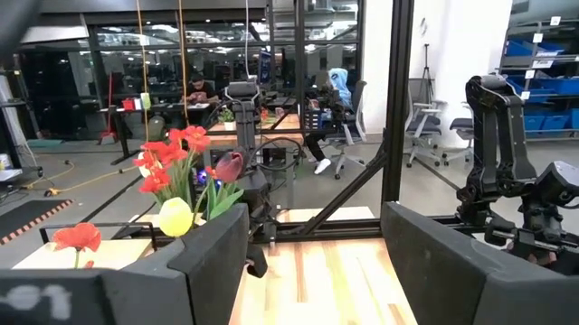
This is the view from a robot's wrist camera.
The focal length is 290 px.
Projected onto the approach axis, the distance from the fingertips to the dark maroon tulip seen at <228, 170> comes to twenty-nine centimetres.
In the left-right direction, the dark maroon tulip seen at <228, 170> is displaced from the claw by ten centimetres left.
